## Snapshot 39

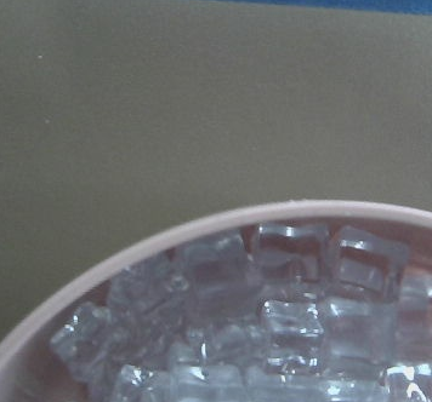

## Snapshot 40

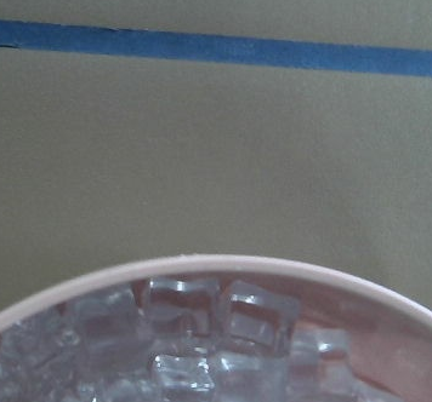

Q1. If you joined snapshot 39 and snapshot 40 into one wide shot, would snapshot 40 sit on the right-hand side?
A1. yes

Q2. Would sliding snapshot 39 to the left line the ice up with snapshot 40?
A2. yes

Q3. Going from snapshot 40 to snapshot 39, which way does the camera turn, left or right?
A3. left

